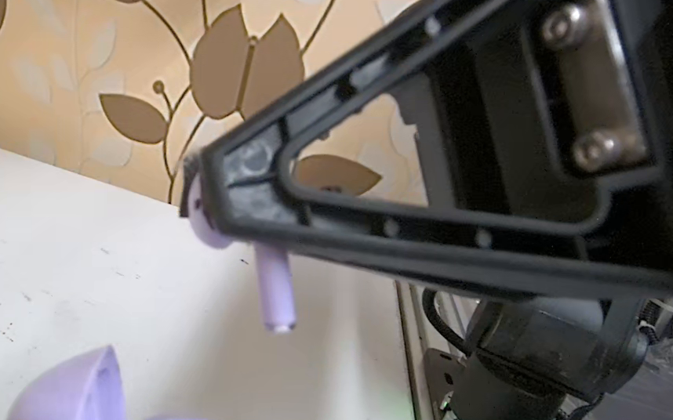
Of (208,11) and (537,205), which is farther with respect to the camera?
(208,11)

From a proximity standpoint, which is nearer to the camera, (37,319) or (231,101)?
(37,319)

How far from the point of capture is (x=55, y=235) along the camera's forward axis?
499 millimetres

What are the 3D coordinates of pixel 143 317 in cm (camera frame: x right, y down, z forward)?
(-17.0, 8.9, 43.4)

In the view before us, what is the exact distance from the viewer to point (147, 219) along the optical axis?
607 millimetres

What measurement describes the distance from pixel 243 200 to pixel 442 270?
3.8 cm

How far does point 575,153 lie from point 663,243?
19mm

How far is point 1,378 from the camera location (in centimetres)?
31.2

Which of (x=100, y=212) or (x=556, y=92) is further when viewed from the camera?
(x=100, y=212)

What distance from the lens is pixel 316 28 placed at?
676 mm

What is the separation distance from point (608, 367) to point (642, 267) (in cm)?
28.7

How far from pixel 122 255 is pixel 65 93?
327 millimetres

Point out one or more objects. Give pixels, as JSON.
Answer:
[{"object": "lavender earbud", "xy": [274, 291]}]

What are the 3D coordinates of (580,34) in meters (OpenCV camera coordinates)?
(0.039, -0.028, 0.107)

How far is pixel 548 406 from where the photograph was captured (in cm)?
39.7

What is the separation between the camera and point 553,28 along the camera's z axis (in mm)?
109

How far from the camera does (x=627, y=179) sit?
10.4 cm

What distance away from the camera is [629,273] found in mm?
103
